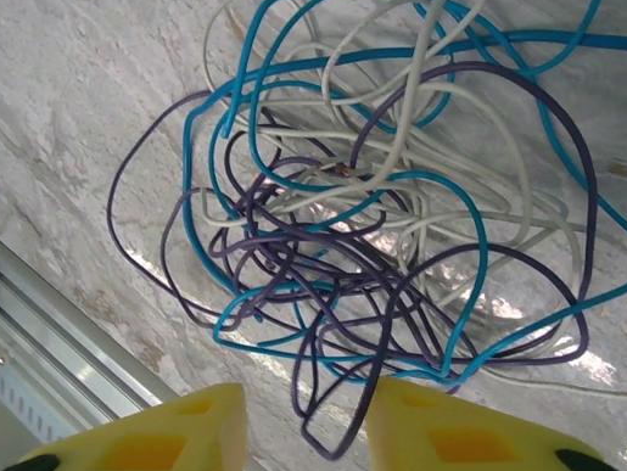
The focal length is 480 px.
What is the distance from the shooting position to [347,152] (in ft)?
0.528

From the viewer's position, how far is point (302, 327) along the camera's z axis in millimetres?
192

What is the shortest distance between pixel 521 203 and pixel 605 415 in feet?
0.229

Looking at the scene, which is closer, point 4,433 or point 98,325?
point 98,325

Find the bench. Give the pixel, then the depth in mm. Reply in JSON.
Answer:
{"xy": [56, 77], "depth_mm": 222}

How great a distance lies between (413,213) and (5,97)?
22.8 cm

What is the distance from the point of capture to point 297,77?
0.162 metres

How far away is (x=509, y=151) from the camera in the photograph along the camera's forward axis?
13.7cm

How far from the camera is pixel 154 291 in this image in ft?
0.764

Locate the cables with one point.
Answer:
(371, 234)

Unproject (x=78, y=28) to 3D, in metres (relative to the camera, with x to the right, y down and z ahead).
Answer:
(-0.105, -0.093, 0.206)

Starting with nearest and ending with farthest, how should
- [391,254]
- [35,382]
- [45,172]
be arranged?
[391,254]
[45,172]
[35,382]

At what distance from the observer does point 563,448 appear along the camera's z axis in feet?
0.214

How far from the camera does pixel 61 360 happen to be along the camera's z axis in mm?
300

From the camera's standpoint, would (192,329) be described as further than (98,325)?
No

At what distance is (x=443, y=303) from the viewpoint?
0.160 metres

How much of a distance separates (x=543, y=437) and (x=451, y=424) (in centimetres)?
1.3

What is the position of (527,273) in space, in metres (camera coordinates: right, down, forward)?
(0.065, 0.011, 0.145)

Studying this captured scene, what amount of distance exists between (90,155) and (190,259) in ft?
0.242
